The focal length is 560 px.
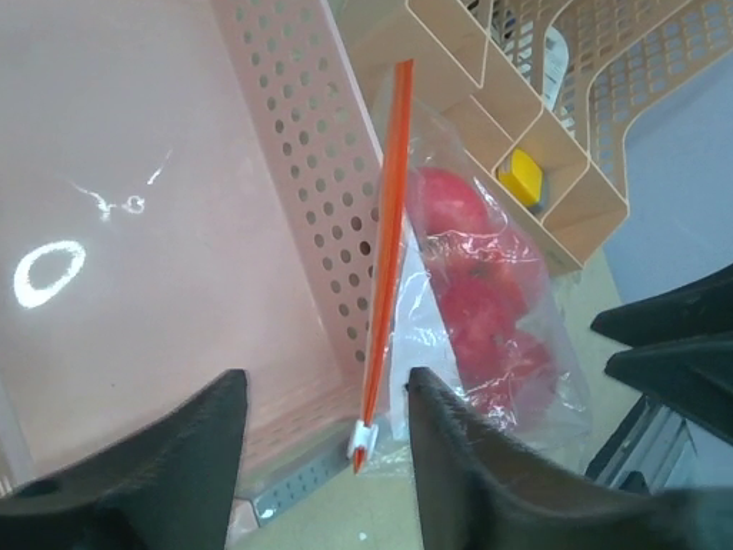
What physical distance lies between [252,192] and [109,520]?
0.30m

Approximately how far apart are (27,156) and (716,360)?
34.1cm

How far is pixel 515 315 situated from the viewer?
0.36 metres

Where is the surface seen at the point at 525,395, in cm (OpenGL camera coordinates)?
(9.8, -7.5, -34.5)

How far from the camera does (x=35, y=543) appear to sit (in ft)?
0.15

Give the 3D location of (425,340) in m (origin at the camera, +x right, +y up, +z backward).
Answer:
(0.030, -0.034, -0.287)

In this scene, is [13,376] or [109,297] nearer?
[13,376]

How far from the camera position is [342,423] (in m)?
0.26

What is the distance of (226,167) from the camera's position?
33.3 centimetres

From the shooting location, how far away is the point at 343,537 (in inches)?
12.69

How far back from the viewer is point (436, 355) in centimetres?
29.1

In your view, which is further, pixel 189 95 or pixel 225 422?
pixel 189 95

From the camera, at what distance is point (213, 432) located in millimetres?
106

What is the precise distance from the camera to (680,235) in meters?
0.70

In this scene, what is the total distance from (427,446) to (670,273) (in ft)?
2.34

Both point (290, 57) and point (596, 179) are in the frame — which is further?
point (596, 179)

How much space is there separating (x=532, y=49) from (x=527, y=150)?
0.10 m

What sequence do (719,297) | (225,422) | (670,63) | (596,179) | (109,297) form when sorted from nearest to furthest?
(225,422), (109,297), (719,297), (596,179), (670,63)

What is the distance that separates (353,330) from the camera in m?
0.34

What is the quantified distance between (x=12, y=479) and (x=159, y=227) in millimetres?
161

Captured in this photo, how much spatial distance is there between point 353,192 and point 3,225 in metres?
0.17

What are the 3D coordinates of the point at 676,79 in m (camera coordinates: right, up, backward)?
(0.330, 0.209, -0.596)

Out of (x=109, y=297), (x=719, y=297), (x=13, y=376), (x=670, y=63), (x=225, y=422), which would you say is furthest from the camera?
(x=670, y=63)
